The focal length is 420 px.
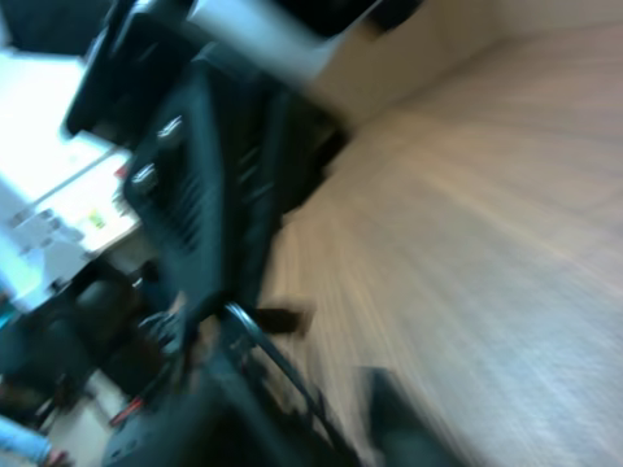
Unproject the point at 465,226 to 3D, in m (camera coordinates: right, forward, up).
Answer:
(0.152, 0.421, 0.007)

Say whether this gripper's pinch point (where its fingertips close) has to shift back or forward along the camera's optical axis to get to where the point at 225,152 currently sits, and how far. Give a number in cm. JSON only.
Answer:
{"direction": "forward", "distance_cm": 2.0}

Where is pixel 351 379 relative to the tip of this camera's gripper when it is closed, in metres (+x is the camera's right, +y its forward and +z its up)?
(0.034, 0.241, -0.081)

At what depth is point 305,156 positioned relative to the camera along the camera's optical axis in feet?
0.450

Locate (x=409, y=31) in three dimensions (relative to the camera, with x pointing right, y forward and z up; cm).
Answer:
(19.9, 85.7, 41.0)

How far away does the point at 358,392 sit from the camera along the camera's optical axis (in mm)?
321

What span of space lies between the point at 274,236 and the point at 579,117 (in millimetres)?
493

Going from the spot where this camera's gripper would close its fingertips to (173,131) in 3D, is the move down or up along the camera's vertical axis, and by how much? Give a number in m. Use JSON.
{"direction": "up", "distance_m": 0.067}

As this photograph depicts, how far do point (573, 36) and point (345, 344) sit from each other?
64.4 cm

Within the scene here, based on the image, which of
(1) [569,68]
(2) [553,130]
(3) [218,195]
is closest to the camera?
(3) [218,195]

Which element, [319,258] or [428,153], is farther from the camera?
[428,153]

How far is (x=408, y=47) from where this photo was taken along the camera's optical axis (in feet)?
2.848

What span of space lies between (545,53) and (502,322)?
0.565 m

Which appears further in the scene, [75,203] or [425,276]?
[75,203]

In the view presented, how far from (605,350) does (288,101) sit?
239 mm

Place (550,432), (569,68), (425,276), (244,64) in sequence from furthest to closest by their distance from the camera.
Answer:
(569,68) > (425,276) > (550,432) > (244,64)

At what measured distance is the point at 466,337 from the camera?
1.015 ft

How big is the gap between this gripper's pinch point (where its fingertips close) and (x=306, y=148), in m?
0.076

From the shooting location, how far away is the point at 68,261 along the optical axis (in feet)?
1.204

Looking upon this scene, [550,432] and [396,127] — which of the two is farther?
[396,127]

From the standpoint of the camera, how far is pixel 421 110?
2.544 ft

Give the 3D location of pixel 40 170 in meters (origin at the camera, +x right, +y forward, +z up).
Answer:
(-1.554, 2.356, 0.362)

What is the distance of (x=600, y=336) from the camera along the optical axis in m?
0.259

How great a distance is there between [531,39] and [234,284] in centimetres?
87.4

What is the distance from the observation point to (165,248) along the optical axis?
0.123 metres

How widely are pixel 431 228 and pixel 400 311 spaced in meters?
0.118

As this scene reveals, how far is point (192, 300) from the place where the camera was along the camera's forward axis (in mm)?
104
